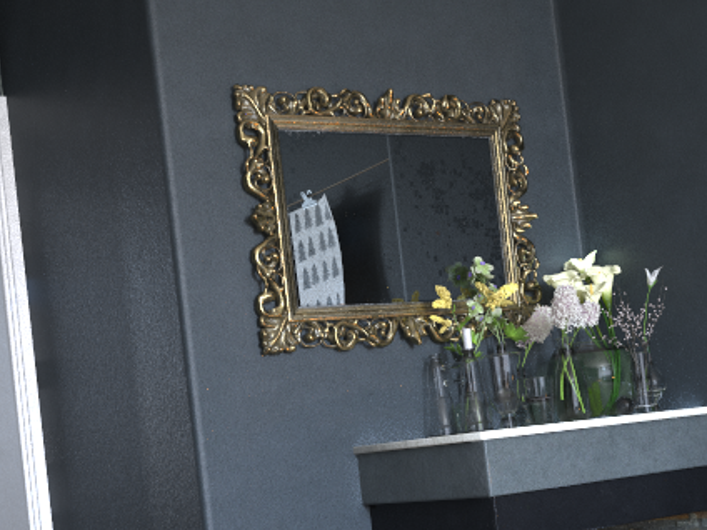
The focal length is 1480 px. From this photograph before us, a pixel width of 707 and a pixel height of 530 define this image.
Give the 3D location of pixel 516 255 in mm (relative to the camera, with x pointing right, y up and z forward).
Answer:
(519, 28, 4722)

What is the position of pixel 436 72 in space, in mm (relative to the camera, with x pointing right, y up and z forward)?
(260, 599, 4705)

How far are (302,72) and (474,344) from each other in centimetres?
98

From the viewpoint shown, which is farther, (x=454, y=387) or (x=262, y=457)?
(x=454, y=387)

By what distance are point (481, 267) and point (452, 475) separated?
2.80 ft

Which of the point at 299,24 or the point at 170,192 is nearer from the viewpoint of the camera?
the point at 170,192

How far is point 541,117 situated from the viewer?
492 cm

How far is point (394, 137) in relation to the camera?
4548mm

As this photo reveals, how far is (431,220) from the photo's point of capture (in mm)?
4574

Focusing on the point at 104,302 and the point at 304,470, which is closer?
the point at 304,470

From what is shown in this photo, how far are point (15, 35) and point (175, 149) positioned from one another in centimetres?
113

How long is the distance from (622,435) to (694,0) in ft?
4.48

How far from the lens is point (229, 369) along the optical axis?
13.5 ft

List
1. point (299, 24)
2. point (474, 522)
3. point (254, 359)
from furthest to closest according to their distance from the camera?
point (299, 24), point (254, 359), point (474, 522)

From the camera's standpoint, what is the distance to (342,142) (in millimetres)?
4438

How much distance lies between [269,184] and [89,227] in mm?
636

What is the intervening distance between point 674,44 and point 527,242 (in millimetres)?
757

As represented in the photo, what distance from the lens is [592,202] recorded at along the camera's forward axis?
192 inches

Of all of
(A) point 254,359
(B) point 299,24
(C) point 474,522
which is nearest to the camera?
(C) point 474,522

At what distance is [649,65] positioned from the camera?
4662mm

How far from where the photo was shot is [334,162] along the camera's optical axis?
4.41 m

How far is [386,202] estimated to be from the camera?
449 centimetres

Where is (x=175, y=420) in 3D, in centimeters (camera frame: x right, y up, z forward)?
(-50, -44, 413)
